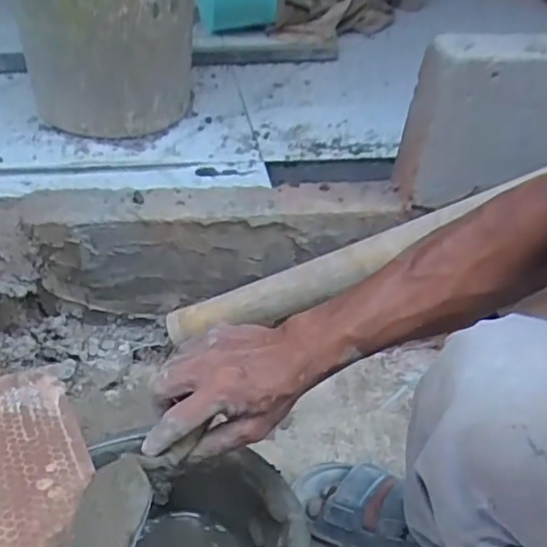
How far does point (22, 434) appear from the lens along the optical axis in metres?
0.583

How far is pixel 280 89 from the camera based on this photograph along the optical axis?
1.246 meters

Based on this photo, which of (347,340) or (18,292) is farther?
(18,292)

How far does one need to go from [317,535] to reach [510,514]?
411 millimetres

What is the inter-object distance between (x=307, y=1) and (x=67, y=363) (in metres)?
1.009

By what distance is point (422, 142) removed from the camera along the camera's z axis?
860 mm

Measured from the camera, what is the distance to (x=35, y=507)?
1.658 feet

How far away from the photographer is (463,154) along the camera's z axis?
2.741 ft

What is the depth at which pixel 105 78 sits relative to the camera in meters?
0.927

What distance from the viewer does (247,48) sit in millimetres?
1327

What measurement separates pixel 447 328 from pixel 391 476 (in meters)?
0.316

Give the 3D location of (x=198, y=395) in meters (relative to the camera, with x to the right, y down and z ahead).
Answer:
(-0.053, 0.086, 0.423)

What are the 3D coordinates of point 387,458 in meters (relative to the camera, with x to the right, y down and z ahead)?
(0.151, 0.247, 0.802)

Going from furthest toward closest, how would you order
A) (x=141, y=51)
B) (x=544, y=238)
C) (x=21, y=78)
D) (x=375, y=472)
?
(x=21, y=78), (x=141, y=51), (x=375, y=472), (x=544, y=238)

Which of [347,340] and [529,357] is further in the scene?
[347,340]

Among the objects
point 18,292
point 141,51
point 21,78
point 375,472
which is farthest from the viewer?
point 21,78

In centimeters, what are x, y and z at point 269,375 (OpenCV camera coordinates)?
(-0.3, 7.4, 43.8)

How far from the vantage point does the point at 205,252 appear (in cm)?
86.6

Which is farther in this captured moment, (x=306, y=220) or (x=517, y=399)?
(x=306, y=220)

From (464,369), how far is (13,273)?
0.631 m

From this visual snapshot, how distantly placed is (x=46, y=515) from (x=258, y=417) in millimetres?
220

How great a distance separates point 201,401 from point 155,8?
695 millimetres

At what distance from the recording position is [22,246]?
2.552 feet
